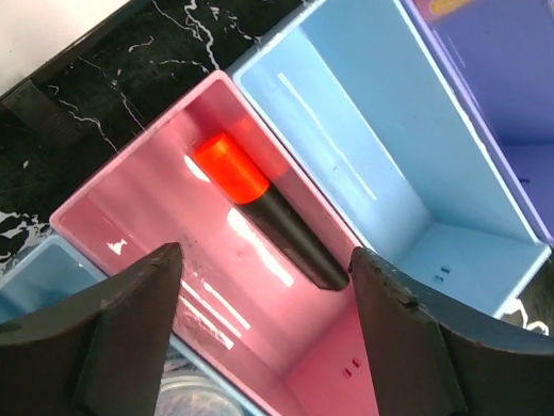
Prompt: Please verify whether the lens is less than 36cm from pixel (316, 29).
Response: Yep.

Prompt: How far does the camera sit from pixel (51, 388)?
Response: 6.1cm.

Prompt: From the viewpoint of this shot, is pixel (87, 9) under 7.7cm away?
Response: Nope.

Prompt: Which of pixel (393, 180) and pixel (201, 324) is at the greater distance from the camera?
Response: Pixel (393, 180).

